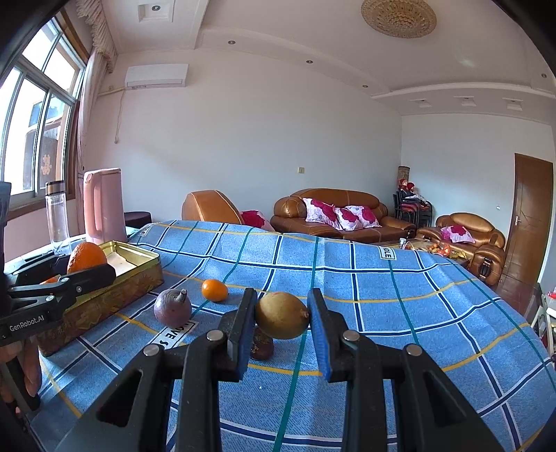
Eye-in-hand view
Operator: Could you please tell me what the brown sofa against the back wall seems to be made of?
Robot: Leather or faux leather
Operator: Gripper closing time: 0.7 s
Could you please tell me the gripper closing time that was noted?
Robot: The noted gripper closing time is 0.7 s.
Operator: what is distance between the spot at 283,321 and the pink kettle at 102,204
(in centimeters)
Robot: 56.3
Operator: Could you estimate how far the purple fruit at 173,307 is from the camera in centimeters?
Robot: 22.4
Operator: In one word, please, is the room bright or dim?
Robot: Bright
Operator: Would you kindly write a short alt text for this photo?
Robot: A gripper reaches over a checked tablecloth with several fruits on it, with a living room behind.
